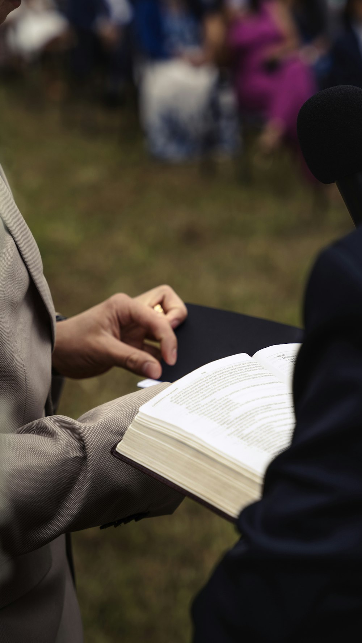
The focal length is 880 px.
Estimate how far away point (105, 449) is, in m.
0.945
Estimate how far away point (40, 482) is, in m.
0.911
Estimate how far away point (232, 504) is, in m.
0.809
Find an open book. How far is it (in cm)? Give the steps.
Location: (217, 429)
Endpoints: (153, 475), (299, 345)
Apparent size = √((299 − 153)² + (475 − 345)²) = 195 px
Actual size ≈ 19.0 cm
Distance from the camera = focal length × actual size ÷ apparent size = 880 × 19.0 ÷ 195 = 85.7 cm
